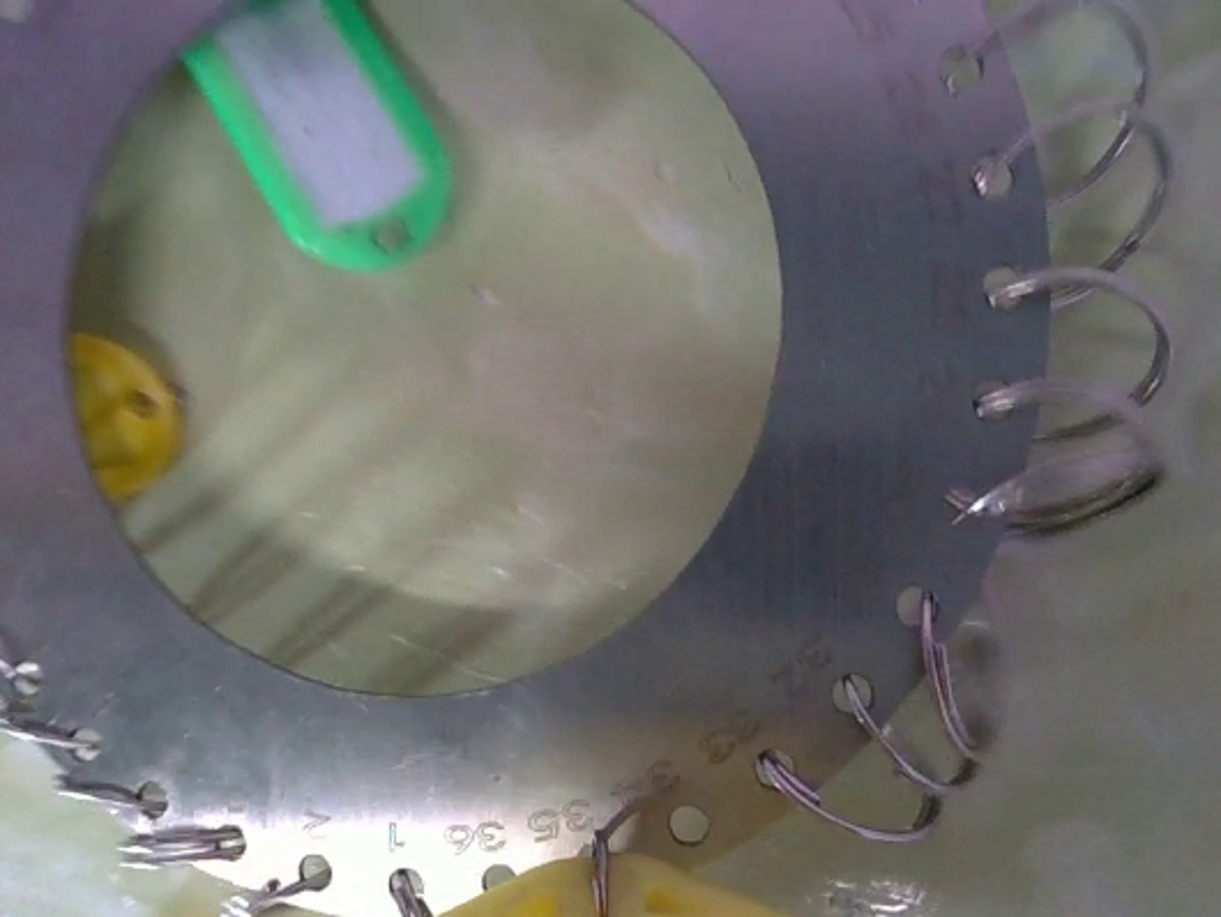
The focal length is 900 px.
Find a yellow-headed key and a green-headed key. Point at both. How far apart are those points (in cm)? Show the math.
Yellow-headed key: at (127, 415), depth ≈ 12.1 cm
Green-headed key: at (321, 144), depth ≈ 11.0 cm
Gap across the image ≈ 4.3 cm
Depth gap = 12.1 - 11.0 = 1.1 cm
Total distance = √(gap across the image² + depth gap²) = √(4.3² + 1.1²) = 4.4 cm
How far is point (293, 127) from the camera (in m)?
0.110
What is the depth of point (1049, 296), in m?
0.100
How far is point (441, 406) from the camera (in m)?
0.117
